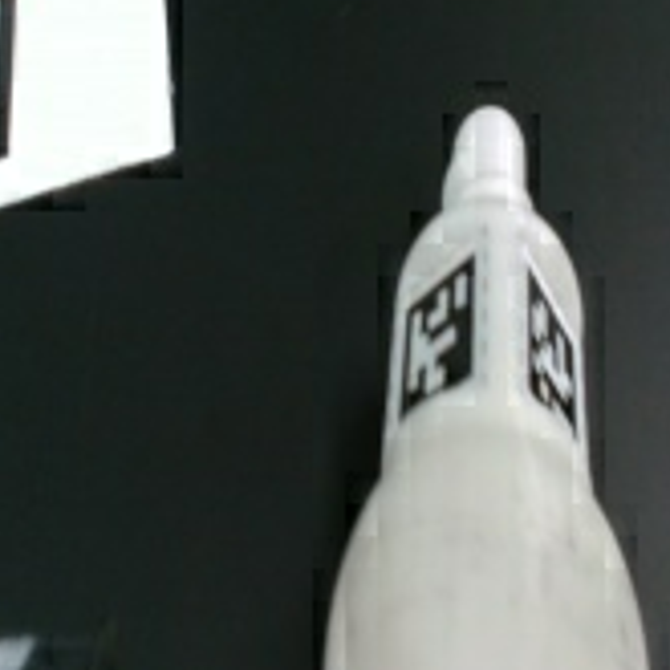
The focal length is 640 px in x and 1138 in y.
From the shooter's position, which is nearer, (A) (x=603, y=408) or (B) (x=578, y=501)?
(B) (x=578, y=501)

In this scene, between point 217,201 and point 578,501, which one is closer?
point 578,501

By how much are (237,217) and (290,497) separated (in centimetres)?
5.6

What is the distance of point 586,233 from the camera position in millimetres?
189

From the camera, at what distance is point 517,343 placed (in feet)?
0.41

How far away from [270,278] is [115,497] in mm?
54

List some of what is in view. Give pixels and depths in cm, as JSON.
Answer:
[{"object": "white bulb", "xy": [493, 497], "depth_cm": 10.5}]

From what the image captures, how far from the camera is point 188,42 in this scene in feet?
0.73

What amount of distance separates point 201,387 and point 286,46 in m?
0.08

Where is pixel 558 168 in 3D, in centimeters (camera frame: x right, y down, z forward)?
(7.0, -2.9, 19.7)

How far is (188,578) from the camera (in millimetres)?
165

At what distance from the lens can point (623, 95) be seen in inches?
8.05

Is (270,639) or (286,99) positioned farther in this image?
(286,99)

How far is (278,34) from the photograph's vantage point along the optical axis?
0.723ft

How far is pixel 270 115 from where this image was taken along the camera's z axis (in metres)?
0.21

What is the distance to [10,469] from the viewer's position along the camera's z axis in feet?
0.58

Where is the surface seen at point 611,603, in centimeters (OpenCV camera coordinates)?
(4.5, 2.5, 10.2)

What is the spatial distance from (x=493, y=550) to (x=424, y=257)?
0.06 m
